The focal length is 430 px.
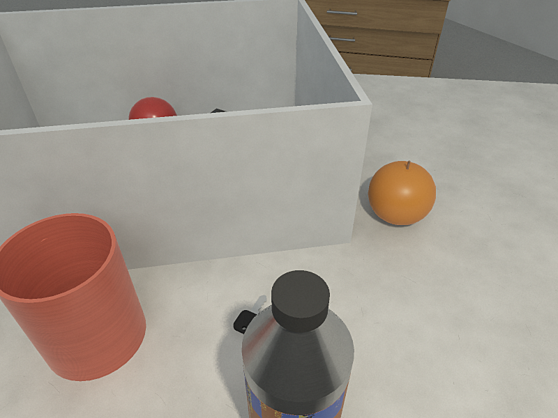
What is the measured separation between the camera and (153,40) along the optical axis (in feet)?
1.92

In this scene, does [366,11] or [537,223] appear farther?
[366,11]

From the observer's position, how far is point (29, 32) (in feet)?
1.82

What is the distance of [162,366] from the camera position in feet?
1.22

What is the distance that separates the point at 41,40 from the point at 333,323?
21.53 inches

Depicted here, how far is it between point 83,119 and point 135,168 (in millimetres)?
336

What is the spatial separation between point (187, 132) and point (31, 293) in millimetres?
188

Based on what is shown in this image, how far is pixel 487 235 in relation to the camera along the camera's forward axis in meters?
0.49

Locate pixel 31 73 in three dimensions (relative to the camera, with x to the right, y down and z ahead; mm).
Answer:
(-337, -184, 588)

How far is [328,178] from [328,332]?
8.05 inches

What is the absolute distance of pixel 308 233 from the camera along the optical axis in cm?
45.9

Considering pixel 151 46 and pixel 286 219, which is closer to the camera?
pixel 286 219

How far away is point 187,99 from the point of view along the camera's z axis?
0.65 meters

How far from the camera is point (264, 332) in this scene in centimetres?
23.8

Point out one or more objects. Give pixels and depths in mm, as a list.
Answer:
- key (248,315): 407 mm
- mug (81,315): 311 mm
- bottle (297,352): 226 mm

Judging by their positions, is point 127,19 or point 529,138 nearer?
point 127,19

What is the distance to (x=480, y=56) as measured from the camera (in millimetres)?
2452

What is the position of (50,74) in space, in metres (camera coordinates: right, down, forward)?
(-0.313, -0.184, 0.594)
